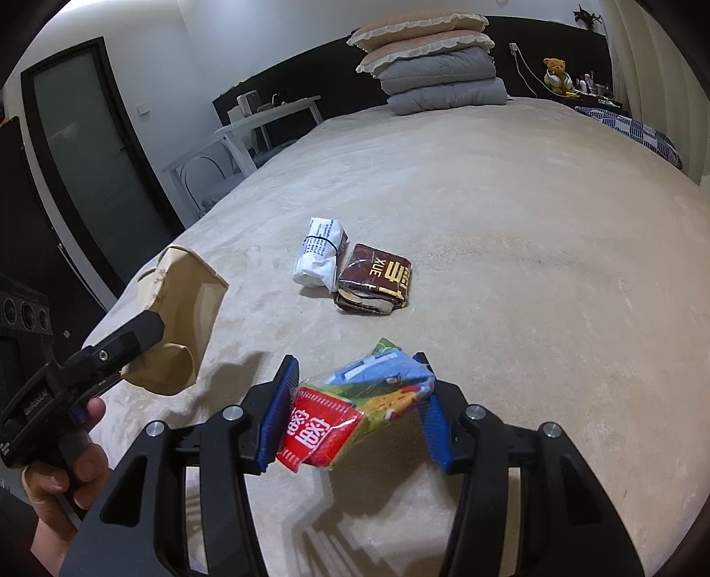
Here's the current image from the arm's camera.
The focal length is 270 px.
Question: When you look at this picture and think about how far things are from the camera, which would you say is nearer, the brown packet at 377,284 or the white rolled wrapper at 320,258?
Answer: Pretty sure it's the brown packet.

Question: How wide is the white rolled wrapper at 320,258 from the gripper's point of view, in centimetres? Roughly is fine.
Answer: roughly 4 centimetres

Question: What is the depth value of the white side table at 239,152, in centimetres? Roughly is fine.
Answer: Looks like 100 centimetres.

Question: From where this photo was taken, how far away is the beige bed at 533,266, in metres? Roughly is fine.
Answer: 0.20 metres or so.

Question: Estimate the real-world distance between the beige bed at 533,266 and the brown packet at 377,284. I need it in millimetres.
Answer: approx 140 millimetres

